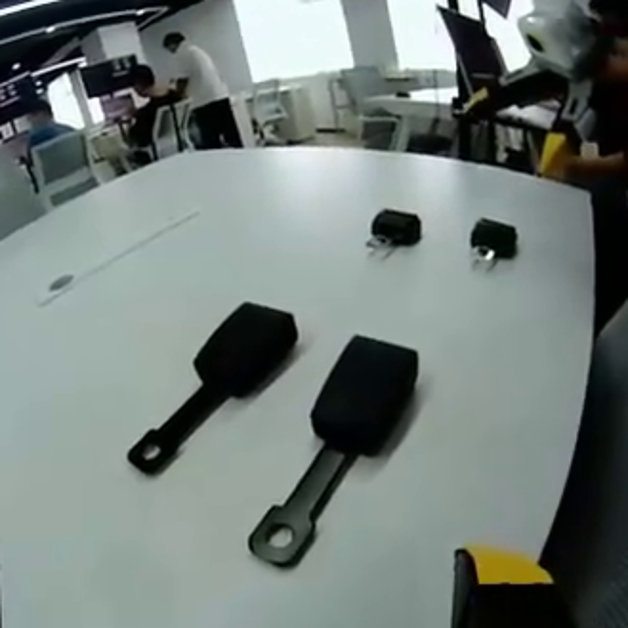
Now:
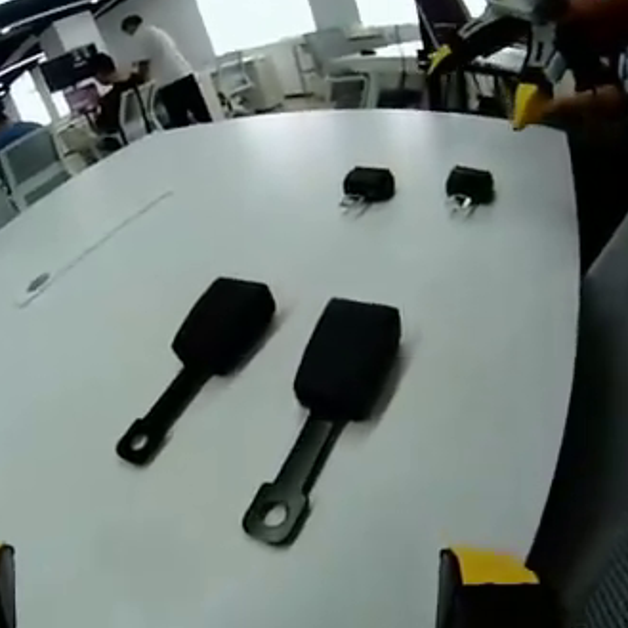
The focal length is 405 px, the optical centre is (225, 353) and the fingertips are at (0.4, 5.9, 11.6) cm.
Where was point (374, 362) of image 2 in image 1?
[389, 400]
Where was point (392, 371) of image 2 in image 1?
[406, 411]
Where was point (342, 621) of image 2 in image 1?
out of view
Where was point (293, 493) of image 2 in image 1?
[300, 518]
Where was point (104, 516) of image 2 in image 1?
[108, 521]
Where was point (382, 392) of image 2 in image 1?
[395, 430]
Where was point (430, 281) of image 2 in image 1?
[449, 327]
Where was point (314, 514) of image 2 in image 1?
[319, 540]
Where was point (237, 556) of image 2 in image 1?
[241, 574]
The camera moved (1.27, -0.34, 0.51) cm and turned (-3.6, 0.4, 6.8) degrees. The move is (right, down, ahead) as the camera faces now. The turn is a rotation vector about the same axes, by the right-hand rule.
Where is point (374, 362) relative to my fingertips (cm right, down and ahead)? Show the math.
In image 1: (389, 400)
Lens distortion: too large to triangulate
Depth by eye ≈ 21.4 cm
Right of the camera ≈ 8.2 cm
Down from the camera ≈ 0.5 cm
From the fingertips = (right, down, depth) − fingertips = (8.2, 0.5, 21.4) − (0.4, 5.9, 11.6) = (7.8, -5.4, 9.8) cm
Would the fingertips close on that exact spot? no
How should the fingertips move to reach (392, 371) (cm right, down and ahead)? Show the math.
In image 1: (406, 411)
Lens distortion: too large to triangulate
Depth by eye ≈ 23.4 cm
Right of the camera ≈ 10.2 cm
Down from the camera ≈ 1.1 cm
From the fingertips = (right, down, depth) − fingertips = (10.2, 1.1, 23.4) − (0.4, 5.9, 11.6) = (9.8, -4.8, 11.8) cm
Would the fingertips close on that exact spot? no
